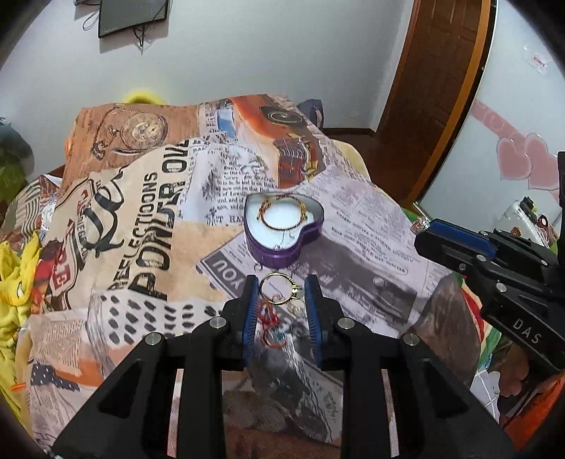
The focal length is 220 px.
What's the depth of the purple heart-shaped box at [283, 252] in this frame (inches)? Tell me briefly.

Depth: 8.8 inches.

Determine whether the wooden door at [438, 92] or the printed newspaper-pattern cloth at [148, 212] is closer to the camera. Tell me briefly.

Should be the printed newspaper-pattern cloth.

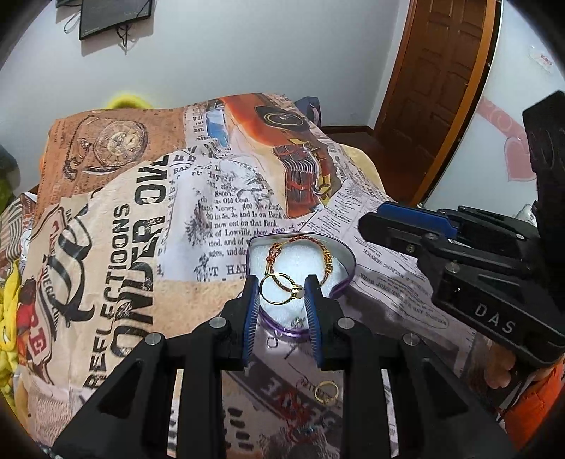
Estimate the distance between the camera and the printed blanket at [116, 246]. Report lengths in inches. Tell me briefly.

Maybe 7.3 inches.

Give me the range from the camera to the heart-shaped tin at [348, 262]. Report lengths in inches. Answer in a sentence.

The heart-shaped tin at [348, 262] sits about 7.5 inches away.

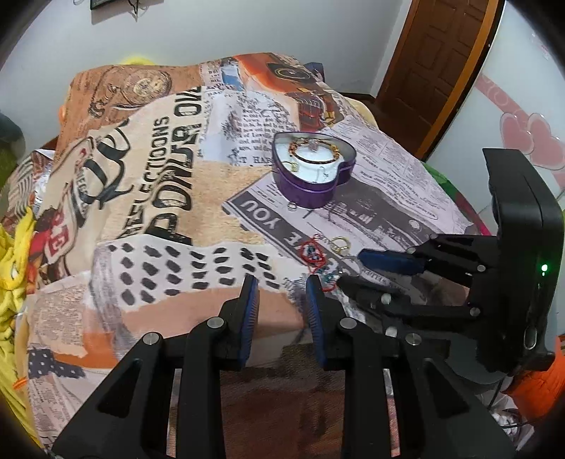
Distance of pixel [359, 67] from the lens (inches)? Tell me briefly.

57.9 inches, roughly.

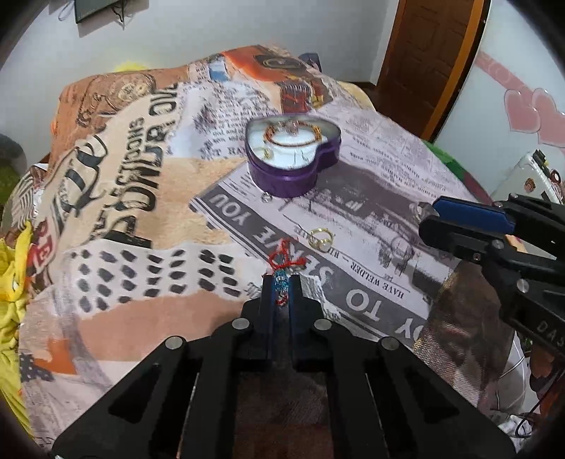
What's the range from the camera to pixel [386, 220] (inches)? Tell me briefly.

About 6.6 inches.

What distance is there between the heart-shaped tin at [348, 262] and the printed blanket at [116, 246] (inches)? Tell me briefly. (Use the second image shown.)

Straight line: 9.6 inches.

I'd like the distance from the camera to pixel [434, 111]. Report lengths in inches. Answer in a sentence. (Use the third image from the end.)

Its depth is about 47.9 inches.

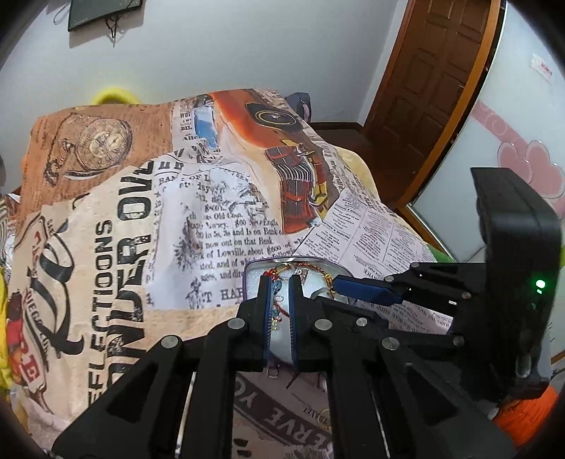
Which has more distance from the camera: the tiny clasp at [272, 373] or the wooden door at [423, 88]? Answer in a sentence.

The wooden door is more distant.

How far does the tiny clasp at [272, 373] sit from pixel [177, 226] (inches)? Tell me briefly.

About 6.2 inches apart.

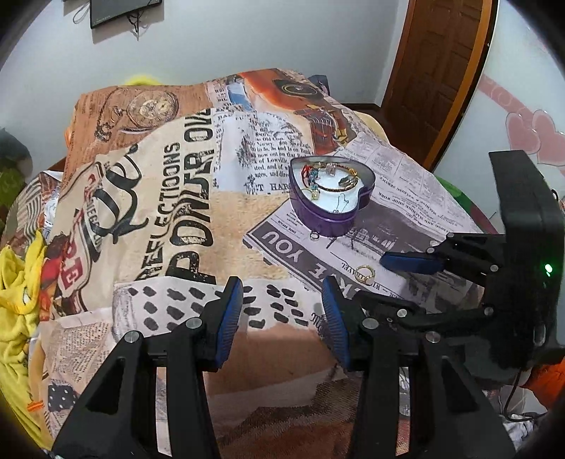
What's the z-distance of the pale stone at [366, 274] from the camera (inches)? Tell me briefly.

Roughly 7.3 inches from the viewpoint.

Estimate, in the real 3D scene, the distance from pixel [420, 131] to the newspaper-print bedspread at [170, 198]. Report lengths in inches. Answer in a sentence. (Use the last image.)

It comes to 79.7 inches.

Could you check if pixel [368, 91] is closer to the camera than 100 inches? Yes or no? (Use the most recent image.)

Yes.

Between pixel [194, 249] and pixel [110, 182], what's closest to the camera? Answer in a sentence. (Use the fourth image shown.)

Pretty sure it's pixel [194, 249].

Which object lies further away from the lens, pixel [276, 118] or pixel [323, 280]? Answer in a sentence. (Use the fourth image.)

I'd go with pixel [276, 118].

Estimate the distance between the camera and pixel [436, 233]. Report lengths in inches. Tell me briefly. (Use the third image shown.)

Roughly 8.0 inches from the viewpoint.

